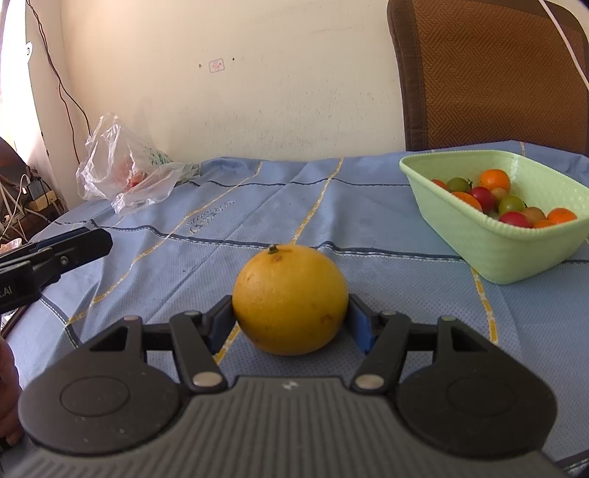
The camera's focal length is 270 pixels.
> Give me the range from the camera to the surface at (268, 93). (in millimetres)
445 millimeters
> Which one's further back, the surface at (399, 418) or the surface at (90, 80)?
the surface at (90, 80)
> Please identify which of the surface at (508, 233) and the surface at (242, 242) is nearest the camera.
the surface at (508, 233)
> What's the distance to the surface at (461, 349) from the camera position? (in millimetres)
73 millimeters
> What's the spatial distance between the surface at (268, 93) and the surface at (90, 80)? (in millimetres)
591 millimeters
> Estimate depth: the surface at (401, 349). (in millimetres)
69 millimeters
